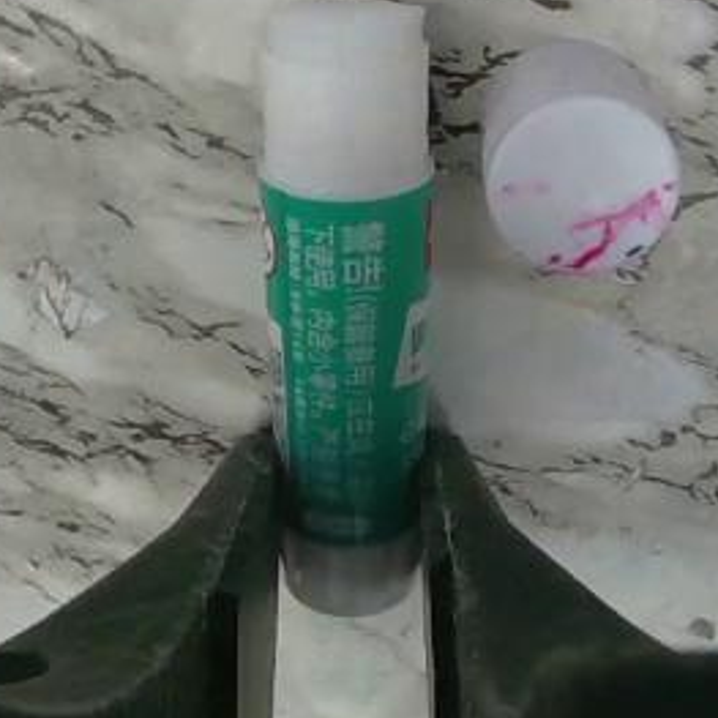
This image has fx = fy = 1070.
Before I do anything, I need to know how wide the white cap at (577, 146) is. No need to be exact. Write numbers in words. two centimetres
